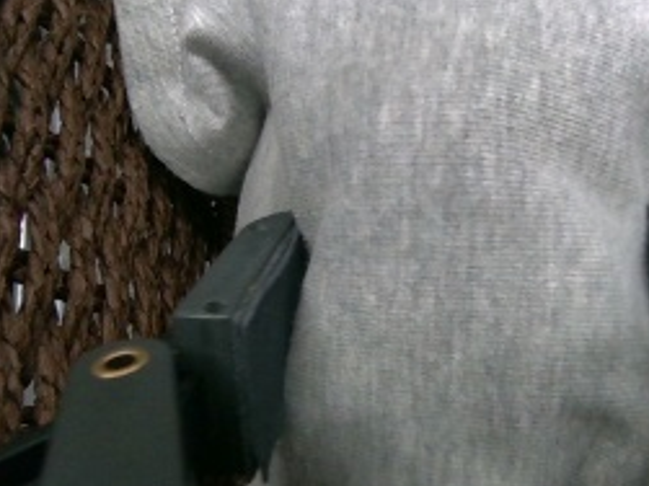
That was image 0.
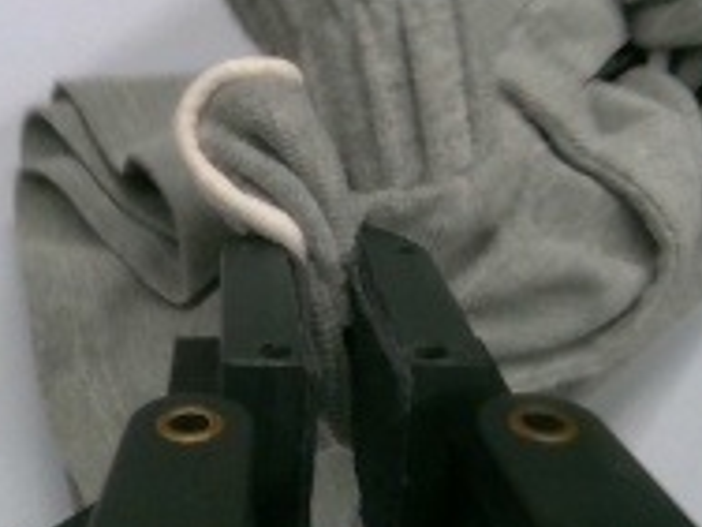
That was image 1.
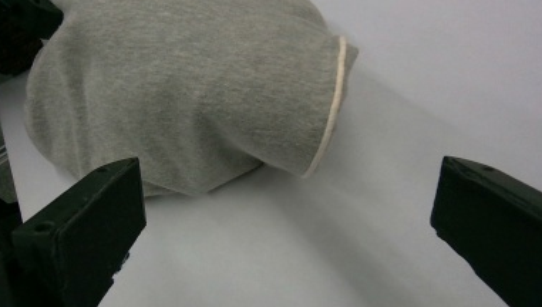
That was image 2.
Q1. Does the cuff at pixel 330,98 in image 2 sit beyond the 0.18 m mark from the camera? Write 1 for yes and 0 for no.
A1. 0

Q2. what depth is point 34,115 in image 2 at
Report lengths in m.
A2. 0.182

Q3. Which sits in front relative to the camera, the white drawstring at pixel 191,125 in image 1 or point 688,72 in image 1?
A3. white drawstring at pixel 191,125 in image 1

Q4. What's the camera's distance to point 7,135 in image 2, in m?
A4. 0.247

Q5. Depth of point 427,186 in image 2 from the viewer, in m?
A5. 0.170

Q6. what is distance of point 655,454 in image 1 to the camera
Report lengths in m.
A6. 0.260

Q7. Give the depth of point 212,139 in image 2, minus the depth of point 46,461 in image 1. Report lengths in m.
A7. -0.060

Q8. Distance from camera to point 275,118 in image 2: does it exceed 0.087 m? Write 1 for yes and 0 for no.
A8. 1

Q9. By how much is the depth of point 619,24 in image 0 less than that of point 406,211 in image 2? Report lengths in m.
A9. 0.090

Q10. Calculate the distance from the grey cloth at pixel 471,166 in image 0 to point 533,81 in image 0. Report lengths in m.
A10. 0.015

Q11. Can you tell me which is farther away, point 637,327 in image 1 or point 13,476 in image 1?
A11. point 13,476 in image 1

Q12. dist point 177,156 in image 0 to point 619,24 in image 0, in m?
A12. 0.101

